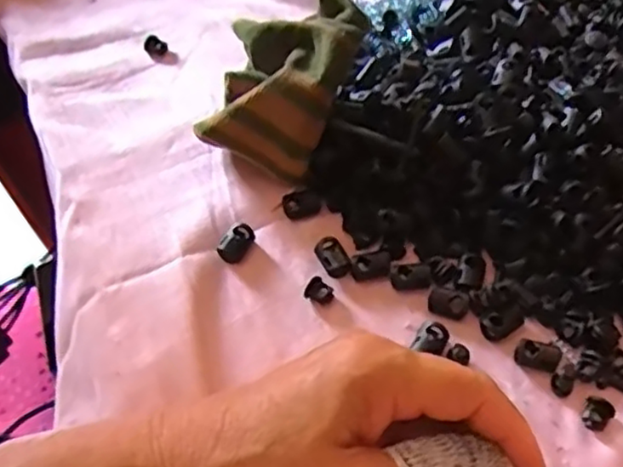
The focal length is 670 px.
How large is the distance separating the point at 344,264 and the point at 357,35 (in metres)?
0.122

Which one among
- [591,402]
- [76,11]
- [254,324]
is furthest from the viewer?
[76,11]

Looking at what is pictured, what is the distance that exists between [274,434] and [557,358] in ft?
0.482

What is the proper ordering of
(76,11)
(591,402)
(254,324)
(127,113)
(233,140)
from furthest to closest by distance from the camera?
1. (76,11)
2. (127,113)
3. (233,140)
4. (254,324)
5. (591,402)

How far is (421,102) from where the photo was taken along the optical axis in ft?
1.188

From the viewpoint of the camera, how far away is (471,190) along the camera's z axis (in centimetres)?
34.0

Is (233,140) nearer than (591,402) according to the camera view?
No

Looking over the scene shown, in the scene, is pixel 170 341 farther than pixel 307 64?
No

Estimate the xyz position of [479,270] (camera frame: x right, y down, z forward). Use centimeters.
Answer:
(8.5, 1.9, 33.4)

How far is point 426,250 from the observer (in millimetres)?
348

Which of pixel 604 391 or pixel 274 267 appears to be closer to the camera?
pixel 604 391

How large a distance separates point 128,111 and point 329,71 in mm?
134

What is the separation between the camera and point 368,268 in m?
0.335

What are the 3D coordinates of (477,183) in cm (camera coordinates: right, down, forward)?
(8.5, -2.6, 34.0)

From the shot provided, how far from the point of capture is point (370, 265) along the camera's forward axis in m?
0.335

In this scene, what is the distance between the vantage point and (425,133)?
354mm

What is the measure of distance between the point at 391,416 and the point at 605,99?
8.77 inches

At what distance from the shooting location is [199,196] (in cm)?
37.1

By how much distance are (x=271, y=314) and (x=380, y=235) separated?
71 mm

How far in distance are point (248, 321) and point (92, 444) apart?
0.106 metres

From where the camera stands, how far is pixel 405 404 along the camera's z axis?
23.8 cm

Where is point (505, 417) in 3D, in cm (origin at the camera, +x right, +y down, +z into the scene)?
(7.2, 6.8, 24.3)

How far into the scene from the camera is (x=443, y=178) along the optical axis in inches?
13.56
